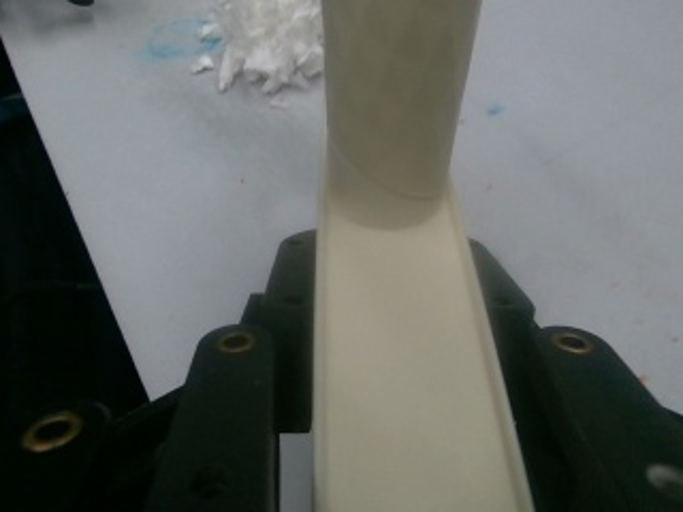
Which is the more faraway one, point (30,265) or point (404,316)? -> point (30,265)
Between point (178,35) and point (560,353), what's closest to the camera? -> point (560,353)
what's the real distance point (178,35) to point (590,316)
Give it in inches. Digits only. -> 11.9
Estimate depth: point (129,48). Give it in inches. Digits only. -> 12.1
Camera-wise, point (590,316) or point (511,139), which is closer? -> point (590,316)
Can you estimate how far point (560,353) is from point (129,48)? Give it in inches. Digits only. -> 13.1
